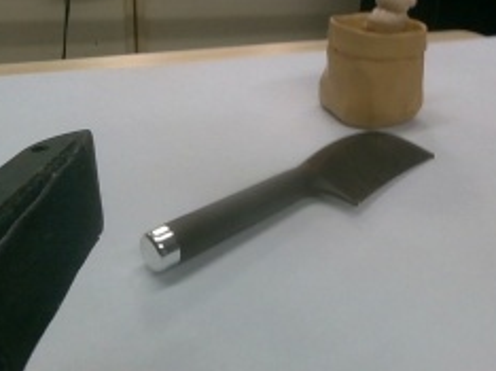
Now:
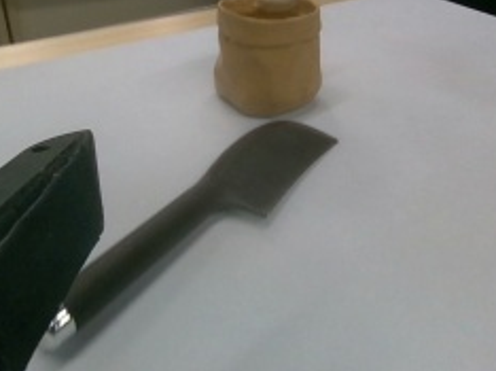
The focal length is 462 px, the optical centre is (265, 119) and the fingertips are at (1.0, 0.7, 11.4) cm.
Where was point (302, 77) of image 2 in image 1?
[403, 92]
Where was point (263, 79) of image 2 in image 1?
[366, 89]
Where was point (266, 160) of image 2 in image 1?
[361, 159]
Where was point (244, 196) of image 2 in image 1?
[338, 185]
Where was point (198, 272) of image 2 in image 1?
[287, 241]
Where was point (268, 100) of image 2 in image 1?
[368, 111]
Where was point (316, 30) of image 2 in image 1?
[422, 49]
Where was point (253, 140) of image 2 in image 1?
[350, 143]
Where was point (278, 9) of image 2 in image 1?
[386, 29]
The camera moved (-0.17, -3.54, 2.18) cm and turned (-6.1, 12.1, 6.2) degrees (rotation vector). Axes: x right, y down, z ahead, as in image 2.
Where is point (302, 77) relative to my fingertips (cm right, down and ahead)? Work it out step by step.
In image 1: (403, 92)
Lens distortion: small
Without the rotation = (403, 92) rotated by (6.1, -12.1, -6.2) degrees = (297, 35)
Parallax in y = 35 - 77 = -42 px
Pixels from centre = 35 - 119 = -84 px
Depth = (focal length * move down - pixels from centre * move ahead) / parallax = (462 * (-3.54) - (-84) * 2.18) / (-42) = (-1635.48 - (-183.12)) / (-42) = -1452.36 / (-42) = 34.6 cm
Right of the camera = (x - centre x) * depth / focal length = (302 - 265) * 34.6 / 462 = 2.8 cm
Down from the camera = (y - centre y) * depth / focal length = (77 - 119) * 34.6 / 462 = -3.1 cm
Offset = (right, down, depth) - fingertips = (2.8, -3.1, 34.6) - (1.0, 0.7, 11.4) = (1.8, -3.8, 23.2) cm
Between the fingers? no
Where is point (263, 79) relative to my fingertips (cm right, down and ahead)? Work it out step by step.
In image 1: (366, 89)
Lens distortion: small
Without the rotation = (366, 89) rotated by (6.1, -12.1, -6.2) degrees = (261, 35)
Parallax in y = 35 - 79 = -44 px
Pixels from centre = 35 - 119 = -84 px
Depth = (focal length * move down - pixels from centre * move ahead) / parallax = (462 * (-3.54) - (-84) * 2.18) / (-44) = (-1635.48 - (-183.12)) / (-44) = -1452.36 / (-44) = 33.0 cm
Right of the camera = (x - centre x) * depth / focal length = (263 - 265) * 33.0 / 462 = -0.1 cm
Down from the camera = (y - centre y) * depth / focal length = (79 - 119) * 33.0 / 462 = -2.9 cm
Offset = (right, down, depth) - fingertips = (-0.1, -2.9, 33.0) - (1.0, 0.7, 11.4) = (-1.1, -3.6, 21.6) cm
Between the fingers? no
